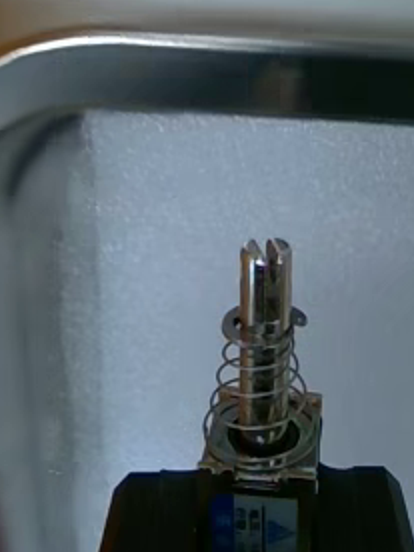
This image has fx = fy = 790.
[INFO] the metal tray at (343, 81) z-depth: 10.6 cm
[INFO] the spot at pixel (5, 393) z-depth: 16.2 cm
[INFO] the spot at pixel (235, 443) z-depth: 10.1 cm
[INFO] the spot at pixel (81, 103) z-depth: 11.3 cm
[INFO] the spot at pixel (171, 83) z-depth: 10.9 cm
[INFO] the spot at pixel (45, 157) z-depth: 14.1 cm
